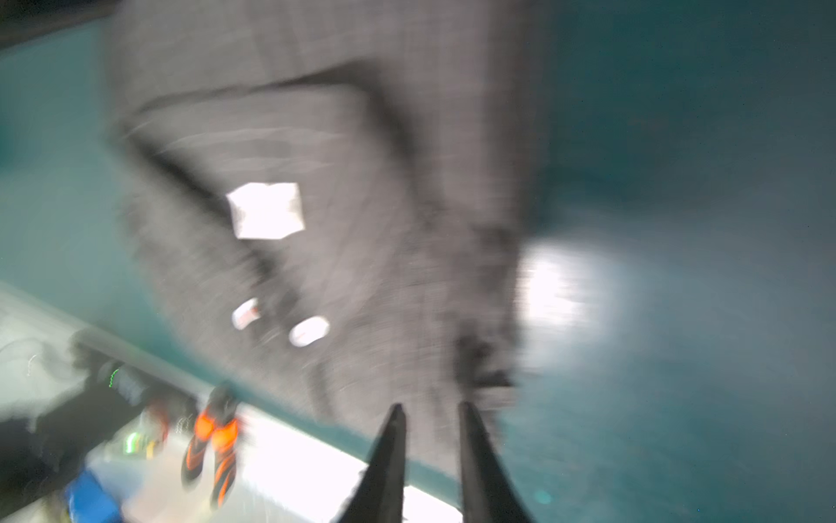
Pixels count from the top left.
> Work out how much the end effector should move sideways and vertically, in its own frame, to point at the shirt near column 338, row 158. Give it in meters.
0.030 m left, then 0.068 m up
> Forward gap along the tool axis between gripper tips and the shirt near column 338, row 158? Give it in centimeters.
5.3 cm
